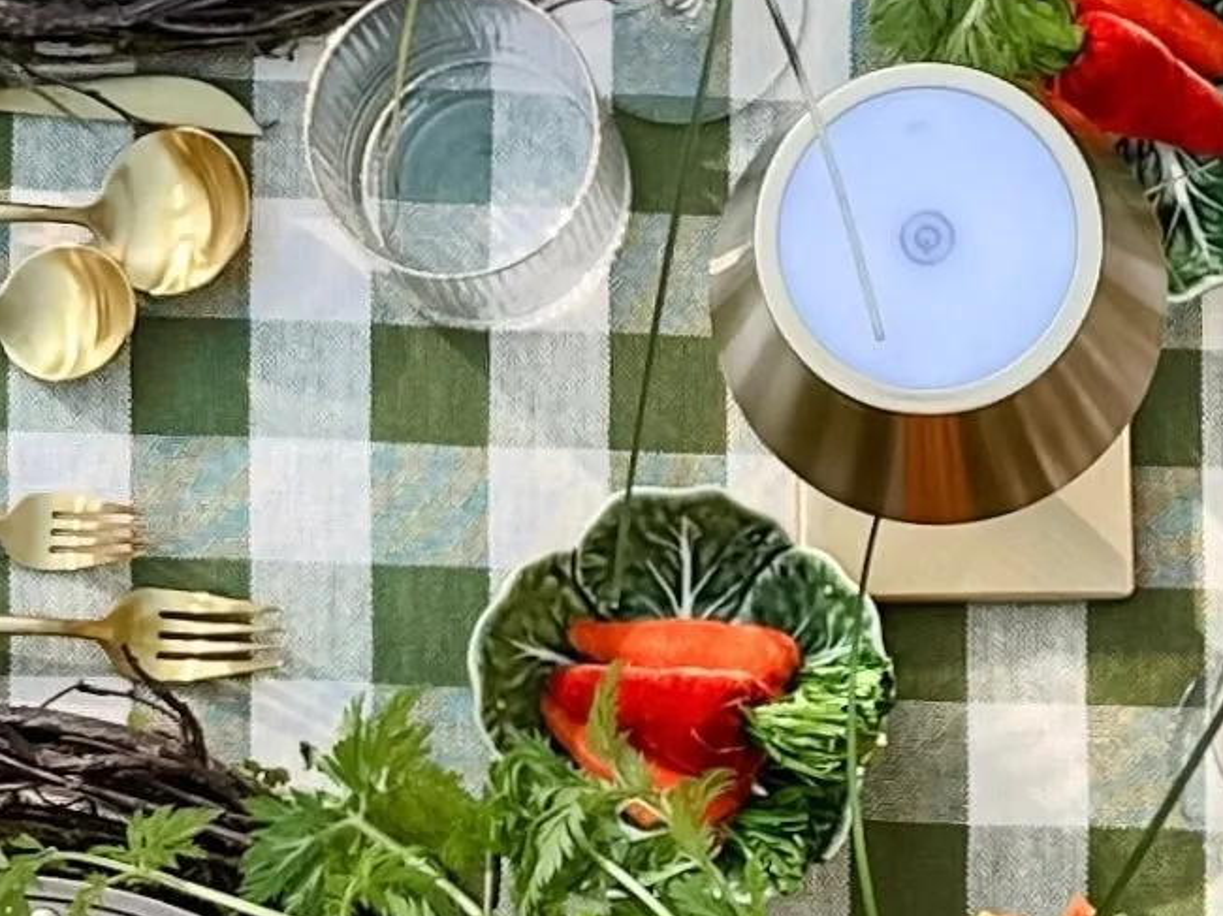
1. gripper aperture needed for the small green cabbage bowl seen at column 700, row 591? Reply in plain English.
The small green cabbage bowl seen at column 700, row 591 is approximately 12 centimeters in width.
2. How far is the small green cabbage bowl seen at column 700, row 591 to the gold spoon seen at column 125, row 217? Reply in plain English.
A straight line from the small green cabbage bowl seen at column 700, row 591 to the gold spoon seen at column 125, row 217 would be 20 centimeters long.
